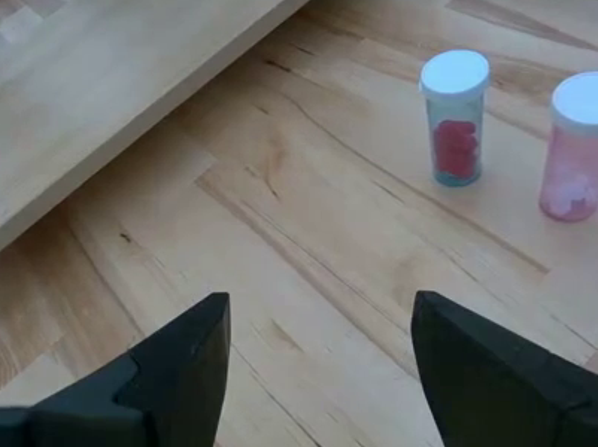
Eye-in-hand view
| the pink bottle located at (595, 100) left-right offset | 10.1 centimeters right |
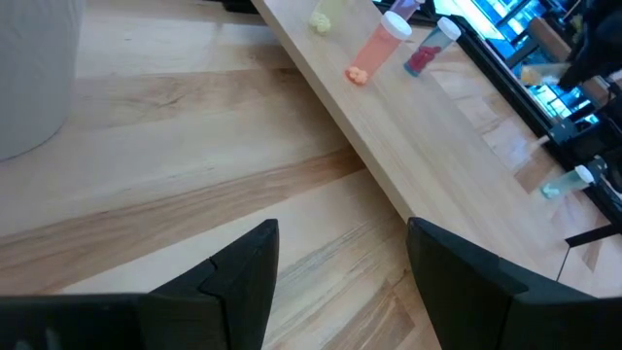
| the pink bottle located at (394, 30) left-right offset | 5.3 centimeters right |
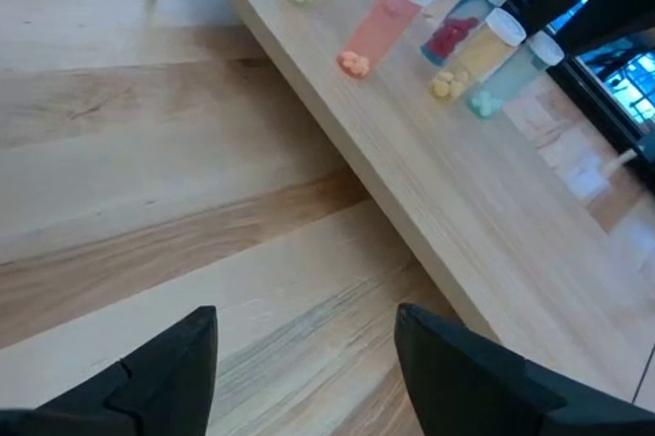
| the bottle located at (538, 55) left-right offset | 17.0 centimeters right |
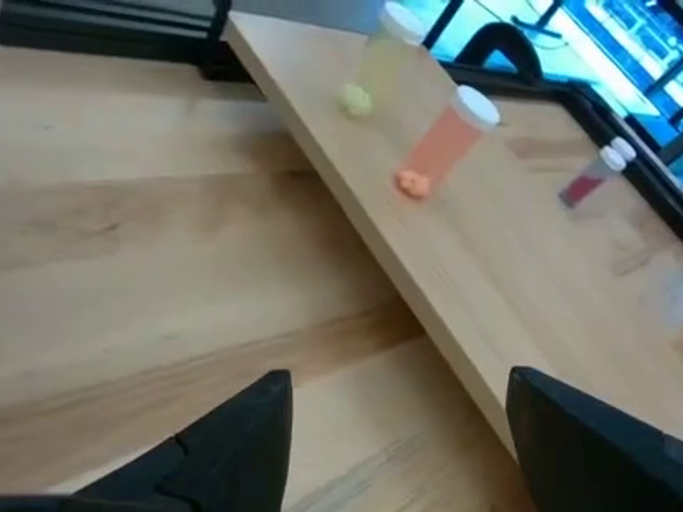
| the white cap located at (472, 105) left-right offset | 4.9 centimeters right |
